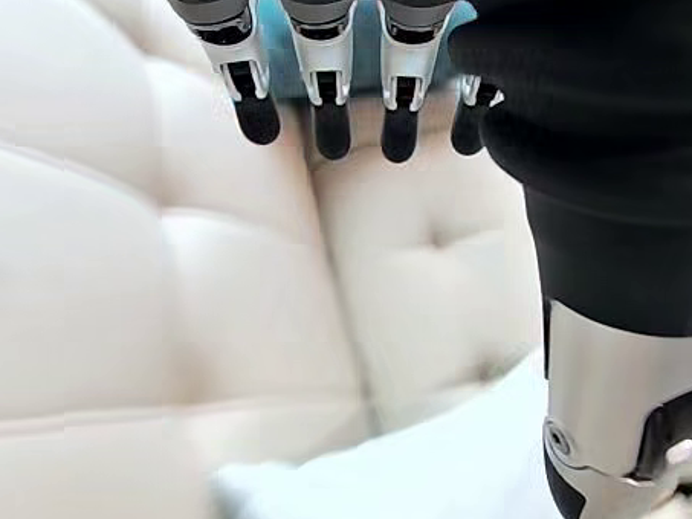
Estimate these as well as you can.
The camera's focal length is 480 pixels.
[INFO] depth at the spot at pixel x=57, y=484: 275 mm
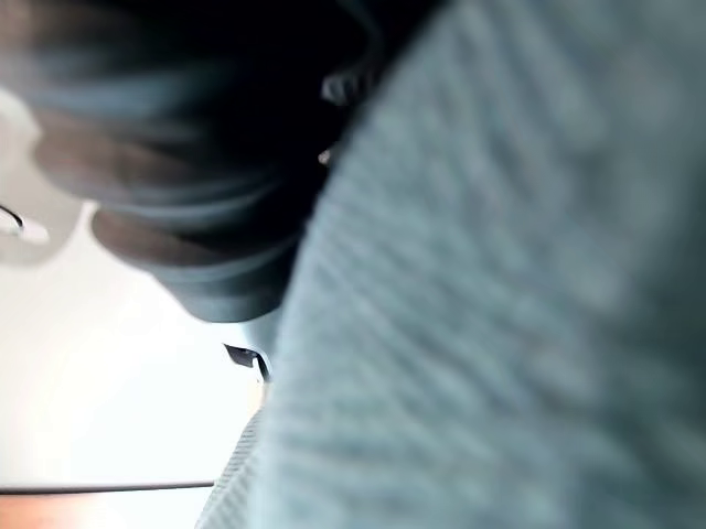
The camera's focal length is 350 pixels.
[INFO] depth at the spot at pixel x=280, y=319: 86 mm
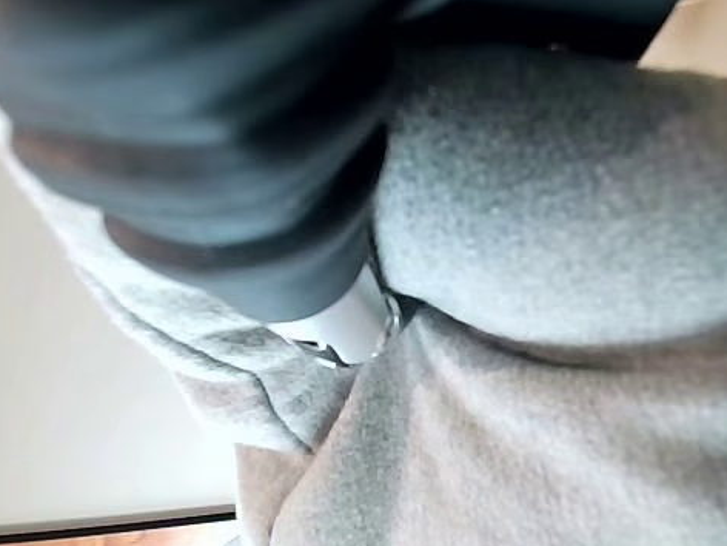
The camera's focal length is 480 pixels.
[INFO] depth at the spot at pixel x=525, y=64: 76 mm
